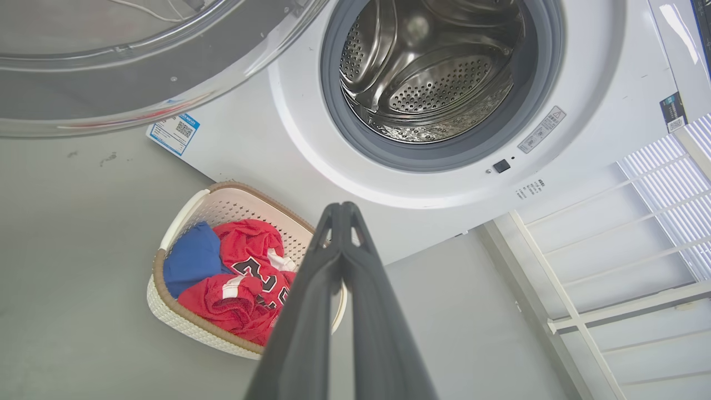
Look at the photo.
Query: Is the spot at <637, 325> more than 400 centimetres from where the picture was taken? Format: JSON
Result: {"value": false}
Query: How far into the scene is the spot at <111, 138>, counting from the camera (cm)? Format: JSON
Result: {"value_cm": 51.1}
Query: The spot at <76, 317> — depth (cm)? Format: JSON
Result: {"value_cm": 36.2}
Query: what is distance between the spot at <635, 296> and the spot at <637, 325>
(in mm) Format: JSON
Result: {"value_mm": 214}
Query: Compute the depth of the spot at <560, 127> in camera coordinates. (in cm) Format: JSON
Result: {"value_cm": 41.8}
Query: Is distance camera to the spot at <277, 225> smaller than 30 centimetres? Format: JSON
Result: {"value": false}
